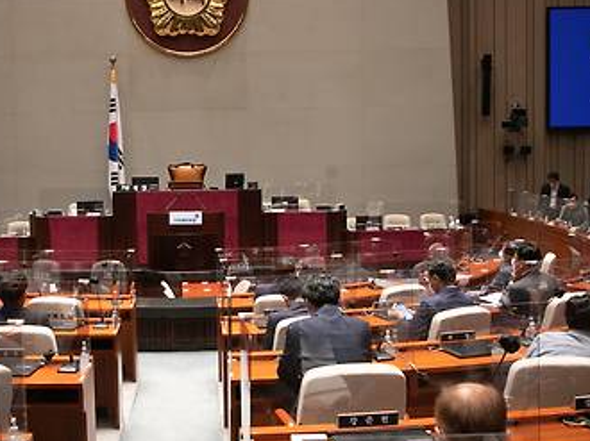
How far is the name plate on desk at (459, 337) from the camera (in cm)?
521.9
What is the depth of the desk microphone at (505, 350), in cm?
417.6
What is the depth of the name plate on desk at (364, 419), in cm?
338.9
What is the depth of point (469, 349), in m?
4.871
